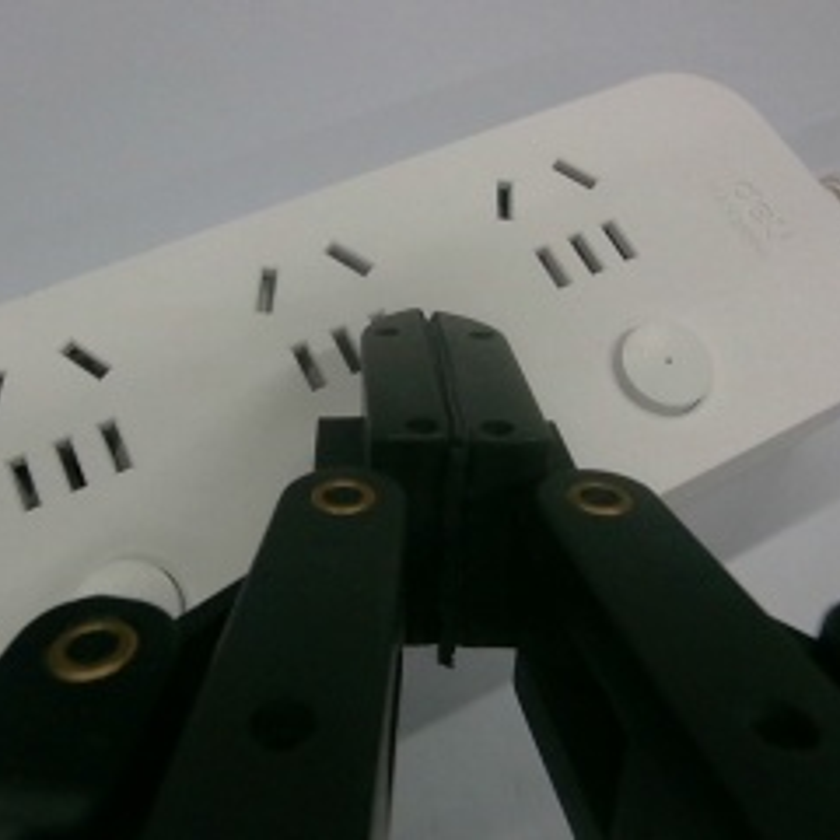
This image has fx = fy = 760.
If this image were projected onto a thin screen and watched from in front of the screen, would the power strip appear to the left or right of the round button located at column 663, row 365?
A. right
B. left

B. left

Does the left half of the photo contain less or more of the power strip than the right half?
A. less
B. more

B. more

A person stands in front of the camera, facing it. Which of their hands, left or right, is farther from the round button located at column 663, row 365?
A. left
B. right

B. right

